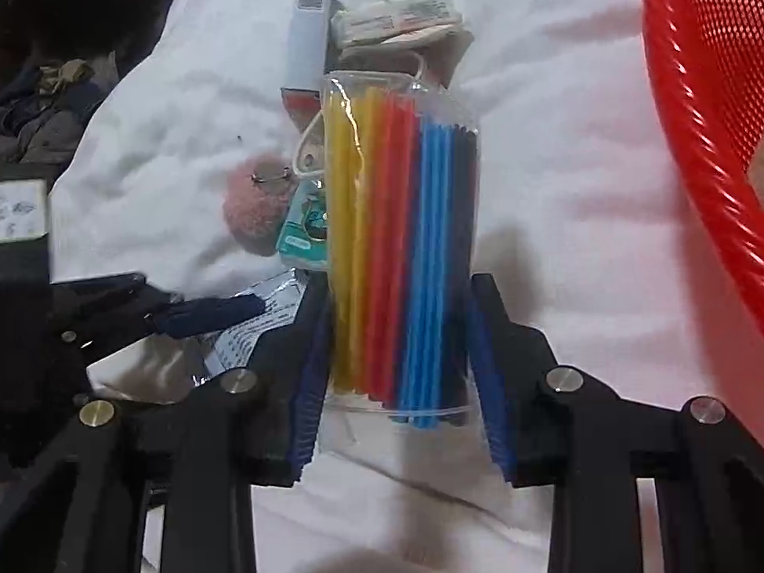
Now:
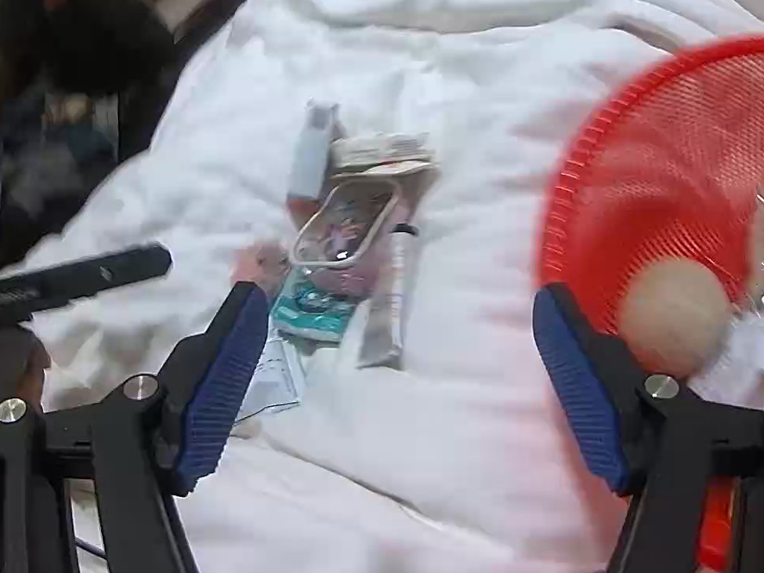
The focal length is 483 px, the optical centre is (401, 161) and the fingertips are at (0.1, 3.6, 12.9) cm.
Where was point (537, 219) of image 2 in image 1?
[623, 63]
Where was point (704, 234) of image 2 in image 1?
out of view
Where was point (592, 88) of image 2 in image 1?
out of view
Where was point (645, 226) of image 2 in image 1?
[747, 78]
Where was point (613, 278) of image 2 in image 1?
[732, 137]
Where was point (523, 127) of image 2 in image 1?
out of view
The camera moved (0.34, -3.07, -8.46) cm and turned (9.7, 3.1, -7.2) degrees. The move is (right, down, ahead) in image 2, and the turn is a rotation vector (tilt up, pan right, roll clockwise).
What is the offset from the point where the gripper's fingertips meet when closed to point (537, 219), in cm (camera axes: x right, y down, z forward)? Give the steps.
Same point in image 1: (623, 63)
Lens distortion: too large to triangulate
Depth by eye ≈ 29.1 cm
Right of the camera ≈ 8.5 cm
Down from the camera ≈ 3.6 cm
From the fingertips = (right, down, depth) − fingertips = (8.5, 3.6, 29.1) − (0.1, 3.6, 12.9) = (8.4, 0.0, 16.2) cm
Between the fingers? no
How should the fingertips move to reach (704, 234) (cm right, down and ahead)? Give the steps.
Same point in image 1: out of view, so can't triangulate
Depth by eye ≈ 29.0 cm
Right of the camera ≈ 21.5 cm
Down from the camera ≈ 5.2 cm
From the fingertips = (right, down, depth) − fingertips = (21.5, 5.2, 29.0) − (0.1, 3.6, 12.9) = (21.4, 1.6, 16.1) cm
Between the fingers? no
